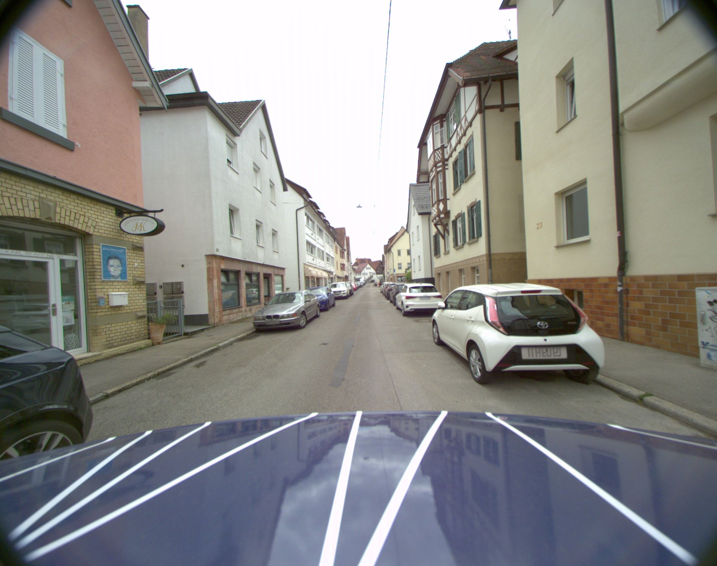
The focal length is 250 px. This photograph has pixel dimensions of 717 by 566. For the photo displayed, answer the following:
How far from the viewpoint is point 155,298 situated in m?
9.95

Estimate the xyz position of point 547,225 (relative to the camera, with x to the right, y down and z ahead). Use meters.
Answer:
(5.27, -1.70, 7.06)

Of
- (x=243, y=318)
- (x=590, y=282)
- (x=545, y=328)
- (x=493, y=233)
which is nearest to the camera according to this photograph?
(x=545, y=328)

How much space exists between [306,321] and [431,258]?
16470 mm

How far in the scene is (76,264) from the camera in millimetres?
5692

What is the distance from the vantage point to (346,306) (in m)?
17.8

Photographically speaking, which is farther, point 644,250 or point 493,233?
point 493,233

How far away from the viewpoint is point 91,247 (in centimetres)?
576

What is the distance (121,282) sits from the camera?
6.41m

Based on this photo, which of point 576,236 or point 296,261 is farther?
point 296,261

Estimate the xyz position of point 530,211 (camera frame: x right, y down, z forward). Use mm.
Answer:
(5319, -2302, 7829)

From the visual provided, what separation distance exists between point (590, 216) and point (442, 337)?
4.34 m

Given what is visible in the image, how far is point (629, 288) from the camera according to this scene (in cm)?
487

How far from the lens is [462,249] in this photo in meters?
13.9

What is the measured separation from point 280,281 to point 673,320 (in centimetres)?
1748

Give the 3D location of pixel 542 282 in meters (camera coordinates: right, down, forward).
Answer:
(5.41, -0.09, 7.48)

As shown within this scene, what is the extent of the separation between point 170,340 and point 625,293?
11.8 metres

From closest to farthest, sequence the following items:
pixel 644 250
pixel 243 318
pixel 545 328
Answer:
1. pixel 545 328
2. pixel 644 250
3. pixel 243 318

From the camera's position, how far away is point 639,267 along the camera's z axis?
472 centimetres

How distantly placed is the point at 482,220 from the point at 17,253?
15109mm

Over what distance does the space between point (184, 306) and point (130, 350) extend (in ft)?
11.9

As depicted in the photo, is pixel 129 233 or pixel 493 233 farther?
pixel 493 233

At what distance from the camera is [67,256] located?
21.9 ft
